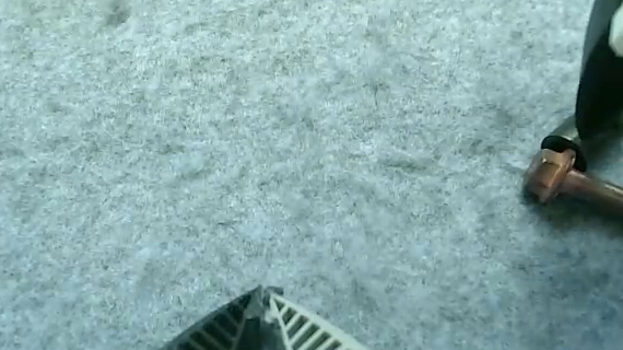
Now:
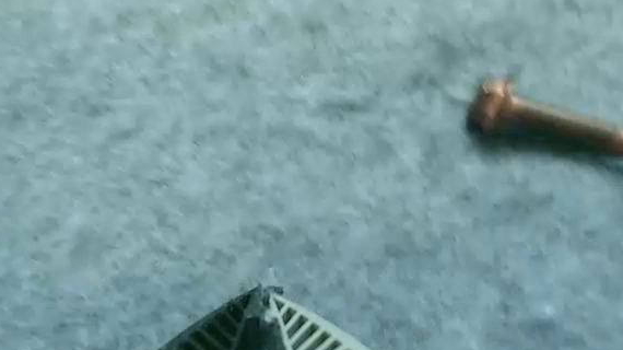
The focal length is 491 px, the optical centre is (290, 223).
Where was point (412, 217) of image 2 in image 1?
[468, 281]
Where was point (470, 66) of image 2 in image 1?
[527, 136]
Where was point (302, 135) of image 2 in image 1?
[363, 190]
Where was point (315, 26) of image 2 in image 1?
[378, 85]
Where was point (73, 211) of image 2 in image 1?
[138, 245]
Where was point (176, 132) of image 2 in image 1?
[241, 177]
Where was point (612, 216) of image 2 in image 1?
out of view
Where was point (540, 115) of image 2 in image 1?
[601, 194]
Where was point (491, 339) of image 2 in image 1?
out of view
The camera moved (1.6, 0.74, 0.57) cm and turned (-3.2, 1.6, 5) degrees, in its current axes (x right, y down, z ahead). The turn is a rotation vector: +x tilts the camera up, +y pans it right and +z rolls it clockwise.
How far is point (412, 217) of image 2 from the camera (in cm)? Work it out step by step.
Match in image 1: (468, 281)
Lens distortion: small
Corrected for the turn = (468, 281) rotated by (3.2, -1.6, -5) degrees = (455, 238)
Disparity in x = 455 - 412 = 43 px
Pixels from centre = 455 - 290 = 165 px
Depth = (focal length · move right - pixels from centre · move ahead) / disparity = (491 · 1.6 - 165 · 0.57) / 43 = (785.6 - 94.05) / 43 = 691.55 / 43 = 16.1 cm
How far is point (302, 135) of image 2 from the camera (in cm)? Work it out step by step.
Match in image 1: (363, 190)
Lens distortion: small
Corrected for the turn = (363, 190) rotated by (3.2, -1.6, -5) degrees = (345, 157)
Disparity in x = 345 - 302 = 43 px
Pixels from centre = 345 - 290 = 55 px
Depth = (focal length · move right - pixels from centre · move ahead) / disparity = (491 · 1.6 - 55 · 0.57) / 43 = (785.6 - 31.35) / 43 = 754.25 / 43 = 17.5 cm
